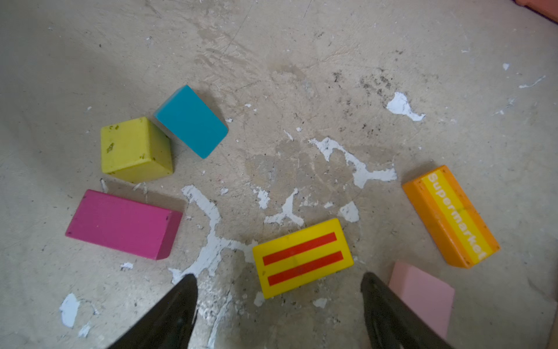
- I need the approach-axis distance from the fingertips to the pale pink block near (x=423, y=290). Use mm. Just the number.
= 12
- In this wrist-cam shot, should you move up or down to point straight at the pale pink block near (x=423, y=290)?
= down
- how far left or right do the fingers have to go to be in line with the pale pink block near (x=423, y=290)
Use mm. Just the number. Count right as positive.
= 87
